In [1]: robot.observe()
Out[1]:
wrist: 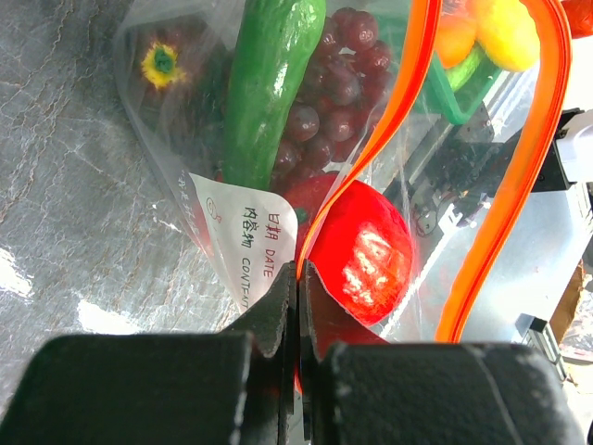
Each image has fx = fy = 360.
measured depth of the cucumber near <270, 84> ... 0.155 m
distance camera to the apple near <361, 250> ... 0.169 m
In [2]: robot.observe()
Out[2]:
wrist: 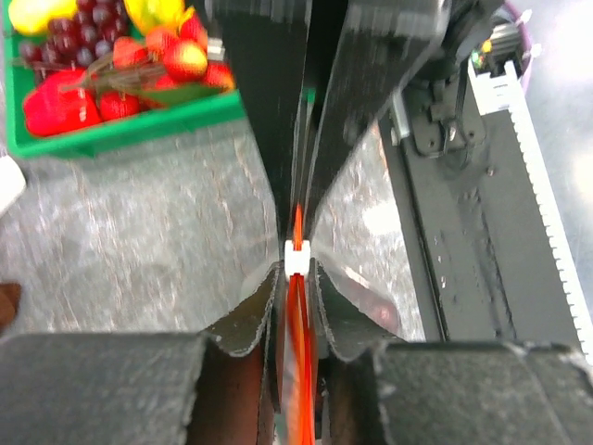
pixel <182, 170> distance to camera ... 0.416 m
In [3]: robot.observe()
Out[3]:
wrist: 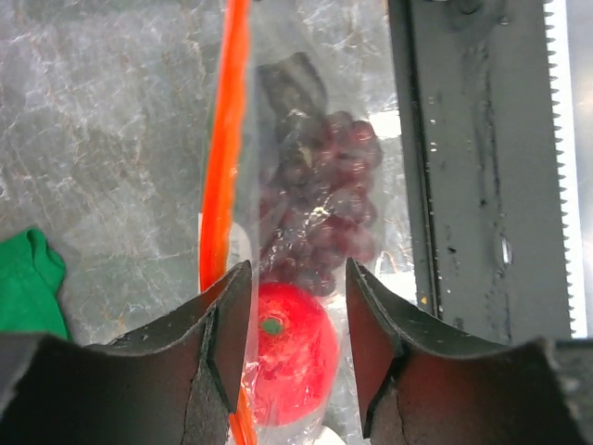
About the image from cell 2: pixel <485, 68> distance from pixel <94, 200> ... 0.464 m
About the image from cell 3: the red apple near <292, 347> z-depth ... 0.186 m
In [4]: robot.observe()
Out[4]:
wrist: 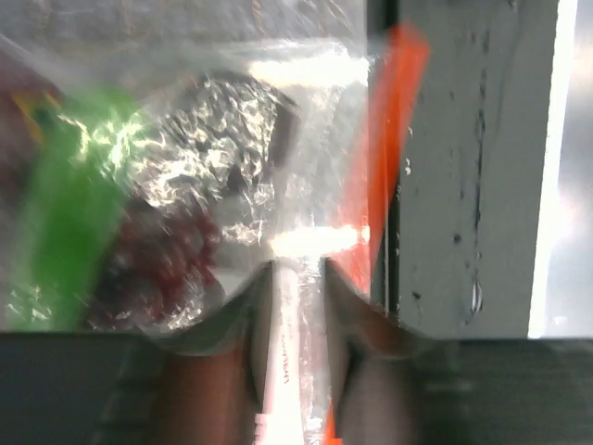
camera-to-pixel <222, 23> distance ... 0.205 m
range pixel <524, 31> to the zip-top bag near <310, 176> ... 0.172 m
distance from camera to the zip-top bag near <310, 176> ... 0.234 m
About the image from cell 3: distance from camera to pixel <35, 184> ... 0.366 m
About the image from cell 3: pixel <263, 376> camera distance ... 0.179 m
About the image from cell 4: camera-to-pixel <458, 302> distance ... 0.276 m
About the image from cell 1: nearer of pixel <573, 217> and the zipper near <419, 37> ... the zipper near <419, 37>
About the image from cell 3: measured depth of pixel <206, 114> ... 0.347 m
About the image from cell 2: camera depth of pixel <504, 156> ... 0.364 m
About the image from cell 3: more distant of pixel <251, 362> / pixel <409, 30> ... pixel <409, 30>
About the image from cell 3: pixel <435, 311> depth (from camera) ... 0.343 m
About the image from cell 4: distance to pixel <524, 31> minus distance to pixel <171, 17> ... 0.038 m
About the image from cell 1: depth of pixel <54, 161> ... 0.241 m
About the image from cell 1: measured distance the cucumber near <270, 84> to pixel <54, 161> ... 0.176 m
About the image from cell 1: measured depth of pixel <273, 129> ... 0.165 m
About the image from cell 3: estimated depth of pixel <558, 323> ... 0.329 m
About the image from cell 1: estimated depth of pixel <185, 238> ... 0.302 m
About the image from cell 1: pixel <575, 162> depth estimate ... 0.344 m
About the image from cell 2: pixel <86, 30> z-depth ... 0.400 m
